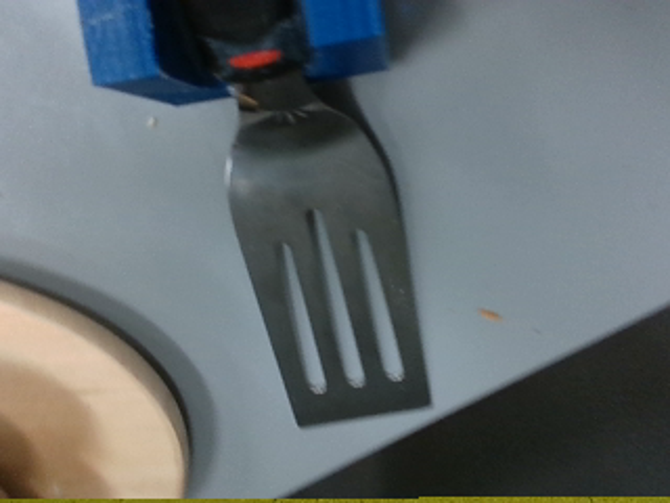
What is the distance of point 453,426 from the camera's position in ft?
1.048

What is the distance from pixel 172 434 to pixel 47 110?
91 millimetres

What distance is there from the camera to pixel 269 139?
0.156 meters

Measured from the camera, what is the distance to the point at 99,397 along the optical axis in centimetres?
17.3

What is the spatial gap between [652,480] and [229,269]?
0.255 meters

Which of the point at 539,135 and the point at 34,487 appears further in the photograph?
the point at 34,487

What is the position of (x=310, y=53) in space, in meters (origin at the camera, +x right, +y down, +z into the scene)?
(-0.006, -0.037, 0.122)

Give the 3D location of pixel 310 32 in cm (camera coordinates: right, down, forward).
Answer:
(-0.6, -3.5, 10.4)

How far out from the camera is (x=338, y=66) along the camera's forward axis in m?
0.130

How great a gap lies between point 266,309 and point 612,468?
24.3 centimetres

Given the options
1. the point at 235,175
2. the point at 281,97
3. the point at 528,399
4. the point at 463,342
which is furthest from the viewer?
the point at 528,399

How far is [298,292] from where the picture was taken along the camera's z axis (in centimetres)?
17.8

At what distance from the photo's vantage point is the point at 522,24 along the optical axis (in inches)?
5.89

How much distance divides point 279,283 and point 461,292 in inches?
1.99

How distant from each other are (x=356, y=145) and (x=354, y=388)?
2.98 inches

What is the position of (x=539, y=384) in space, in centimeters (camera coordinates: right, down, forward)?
(9.6, 6.7, 31.8)

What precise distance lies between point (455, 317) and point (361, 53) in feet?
0.291

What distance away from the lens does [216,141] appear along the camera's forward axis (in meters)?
0.161

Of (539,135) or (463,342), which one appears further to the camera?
(463,342)

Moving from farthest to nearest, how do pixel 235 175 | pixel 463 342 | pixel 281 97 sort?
pixel 463 342 > pixel 235 175 > pixel 281 97

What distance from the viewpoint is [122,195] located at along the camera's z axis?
168 millimetres

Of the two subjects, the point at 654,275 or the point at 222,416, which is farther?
the point at 222,416

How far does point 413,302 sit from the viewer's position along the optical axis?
0.583 feet
